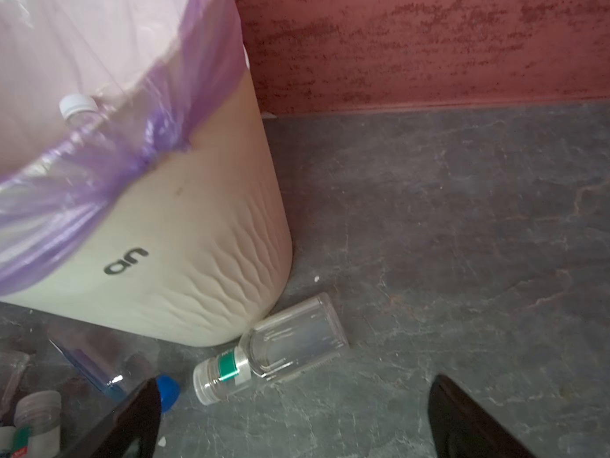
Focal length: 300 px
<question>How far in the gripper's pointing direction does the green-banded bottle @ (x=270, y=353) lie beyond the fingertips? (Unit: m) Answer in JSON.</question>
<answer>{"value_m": 0.165}</answer>
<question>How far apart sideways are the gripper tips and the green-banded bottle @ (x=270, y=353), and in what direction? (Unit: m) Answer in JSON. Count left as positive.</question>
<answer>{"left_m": 0.018}</answer>
